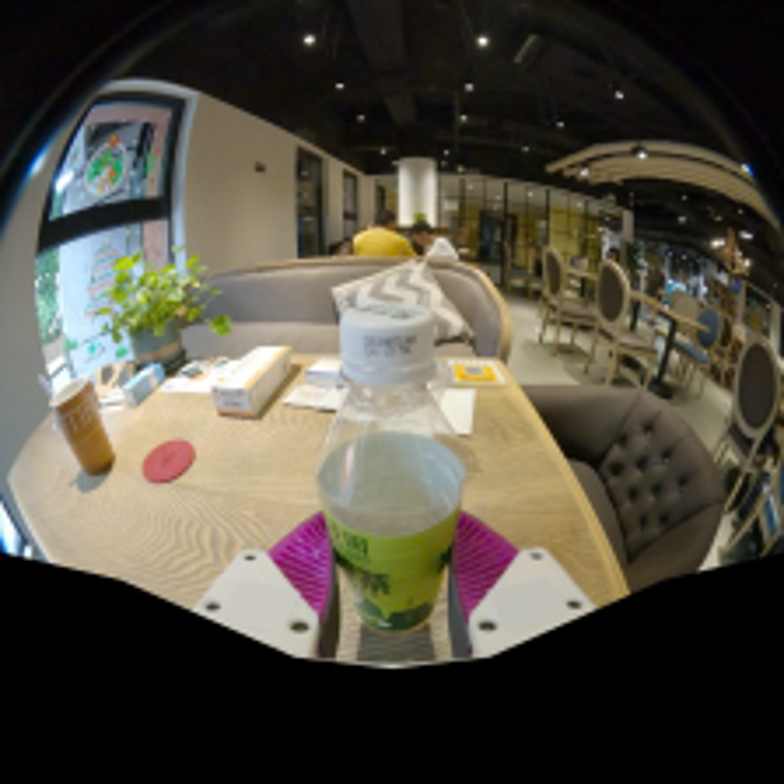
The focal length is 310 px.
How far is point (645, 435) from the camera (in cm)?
52.8
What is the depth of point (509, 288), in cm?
540.9
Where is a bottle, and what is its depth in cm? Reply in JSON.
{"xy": [390, 477], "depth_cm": 8.8}
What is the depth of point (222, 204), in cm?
174.5
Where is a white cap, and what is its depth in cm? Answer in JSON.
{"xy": [386, 344], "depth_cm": 8.1}
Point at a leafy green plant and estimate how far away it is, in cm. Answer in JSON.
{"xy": [148, 299], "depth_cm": 45.2}
